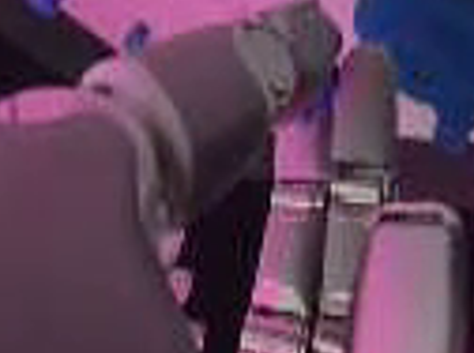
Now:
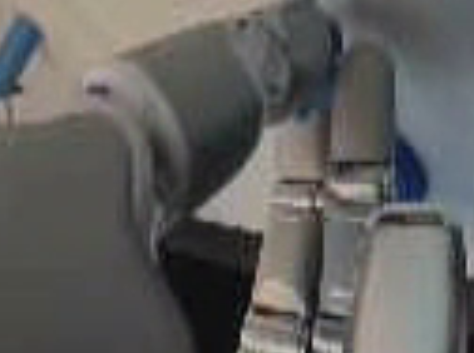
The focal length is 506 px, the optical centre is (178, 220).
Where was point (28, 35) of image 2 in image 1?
out of view
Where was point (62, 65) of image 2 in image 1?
out of view
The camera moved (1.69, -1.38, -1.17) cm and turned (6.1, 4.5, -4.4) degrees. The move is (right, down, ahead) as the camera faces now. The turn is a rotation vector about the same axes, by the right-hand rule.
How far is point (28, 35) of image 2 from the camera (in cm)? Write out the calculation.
Same point in image 1: out of view, so can't triangulate
Estimated depth ≈ 23.6 cm
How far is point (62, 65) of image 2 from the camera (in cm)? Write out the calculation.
Same point in image 1: out of view, so can't triangulate
Estimated depth ≈ 28.9 cm
